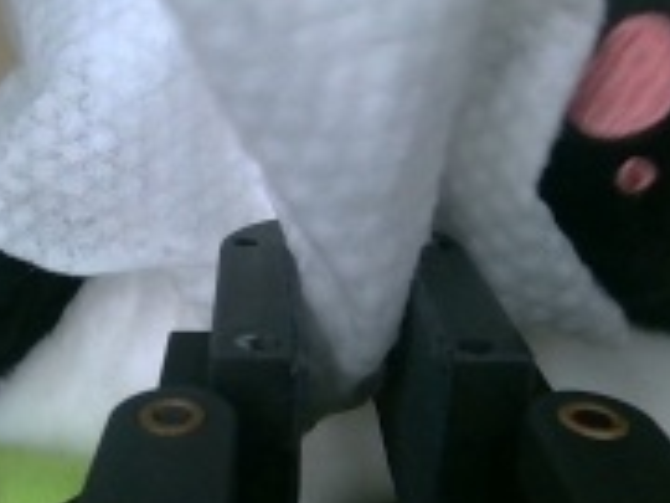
depth reading for the white textured wipe at pixel (303, 98):
3.2 inches
direct distance the white textured wipe at pixel (303, 98)–the point at (485, 415):
1.4 inches
distance from camera to the point at (593, 258):
3.9 inches
relative depth the point at (27, 419) wrt the point at (258, 363):
1.2 inches
the point at (411, 262) camera distance:
3.6 inches
